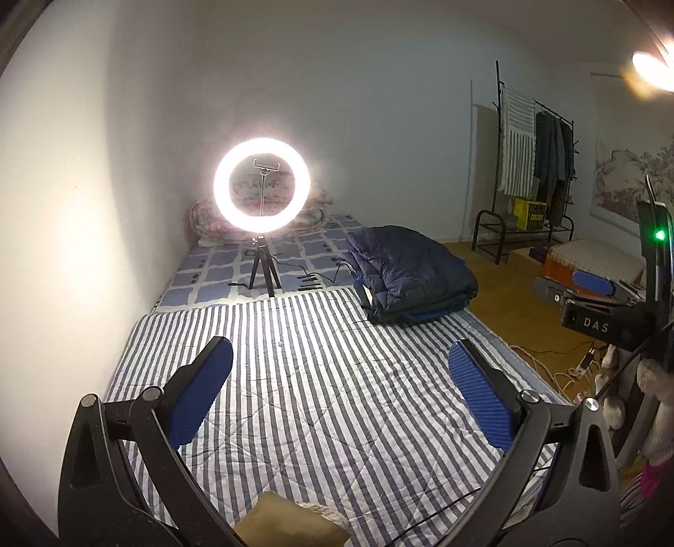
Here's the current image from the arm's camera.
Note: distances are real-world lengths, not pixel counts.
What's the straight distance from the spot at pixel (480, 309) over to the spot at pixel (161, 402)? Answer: 1.59 meters
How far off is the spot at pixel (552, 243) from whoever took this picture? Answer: 2.21 meters
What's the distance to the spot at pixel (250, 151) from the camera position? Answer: 0.60 meters
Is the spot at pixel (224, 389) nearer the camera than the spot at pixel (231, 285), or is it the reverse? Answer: the spot at pixel (224, 389)
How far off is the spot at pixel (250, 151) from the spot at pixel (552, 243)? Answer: 3.15 meters
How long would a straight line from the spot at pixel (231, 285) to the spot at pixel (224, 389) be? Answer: 0.49 meters
